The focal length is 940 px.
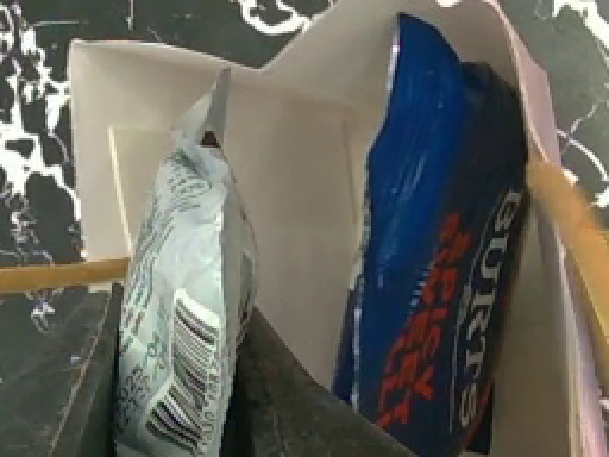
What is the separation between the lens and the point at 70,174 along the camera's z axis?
426 mm

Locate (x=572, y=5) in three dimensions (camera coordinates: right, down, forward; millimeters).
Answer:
(96, -80, 348)

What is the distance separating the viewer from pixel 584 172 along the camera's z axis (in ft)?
1.149

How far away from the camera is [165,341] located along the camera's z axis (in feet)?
0.355

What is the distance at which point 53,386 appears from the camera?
0.101 m

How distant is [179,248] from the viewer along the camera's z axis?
0.111 m

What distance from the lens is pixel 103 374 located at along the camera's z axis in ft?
0.347

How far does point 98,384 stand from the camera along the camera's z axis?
0.102 meters

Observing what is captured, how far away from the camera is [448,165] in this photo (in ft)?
0.665

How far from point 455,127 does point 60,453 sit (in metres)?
0.136

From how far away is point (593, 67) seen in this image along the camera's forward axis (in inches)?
13.67

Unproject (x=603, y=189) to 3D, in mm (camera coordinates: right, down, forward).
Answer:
(105, -14, 348)

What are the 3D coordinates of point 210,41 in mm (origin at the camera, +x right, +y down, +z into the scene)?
(-41, -80, 398)
